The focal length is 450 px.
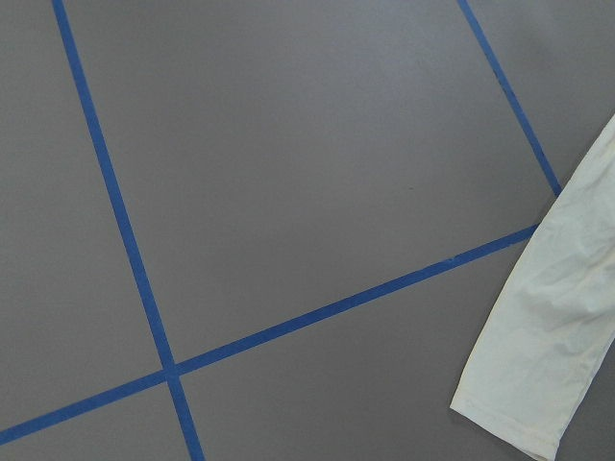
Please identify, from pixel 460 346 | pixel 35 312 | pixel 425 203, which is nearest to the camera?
pixel 35 312

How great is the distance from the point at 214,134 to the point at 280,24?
13.7cm

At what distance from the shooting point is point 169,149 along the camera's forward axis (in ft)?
1.33

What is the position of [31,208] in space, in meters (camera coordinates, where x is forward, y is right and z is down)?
(0.379, -0.235, -0.021)

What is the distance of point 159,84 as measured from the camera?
41.9 centimetres

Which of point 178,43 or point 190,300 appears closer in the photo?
point 190,300

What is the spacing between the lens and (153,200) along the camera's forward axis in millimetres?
393

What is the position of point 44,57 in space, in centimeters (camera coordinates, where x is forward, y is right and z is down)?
(41.1, -24.3, -16.3)

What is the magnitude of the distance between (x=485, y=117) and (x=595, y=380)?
10.57 inches

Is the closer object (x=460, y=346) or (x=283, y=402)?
(x=283, y=402)

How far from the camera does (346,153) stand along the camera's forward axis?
1.396 feet

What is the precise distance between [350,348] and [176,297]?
0.15 meters

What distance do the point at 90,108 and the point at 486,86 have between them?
1.271ft

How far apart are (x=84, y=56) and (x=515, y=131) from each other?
42.6 cm

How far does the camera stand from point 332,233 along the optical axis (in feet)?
1.33

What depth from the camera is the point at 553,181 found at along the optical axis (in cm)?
44.5

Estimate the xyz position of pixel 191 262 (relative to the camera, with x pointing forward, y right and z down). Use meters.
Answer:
(0.385, -0.100, 0.025)

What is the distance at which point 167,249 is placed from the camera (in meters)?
0.39

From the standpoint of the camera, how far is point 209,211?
1.302 feet

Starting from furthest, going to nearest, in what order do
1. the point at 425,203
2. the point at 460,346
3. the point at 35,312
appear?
the point at 425,203
the point at 460,346
the point at 35,312

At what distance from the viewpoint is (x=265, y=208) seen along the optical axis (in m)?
0.40

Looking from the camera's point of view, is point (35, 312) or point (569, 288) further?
point (569, 288)

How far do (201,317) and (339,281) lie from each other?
0.12 meters
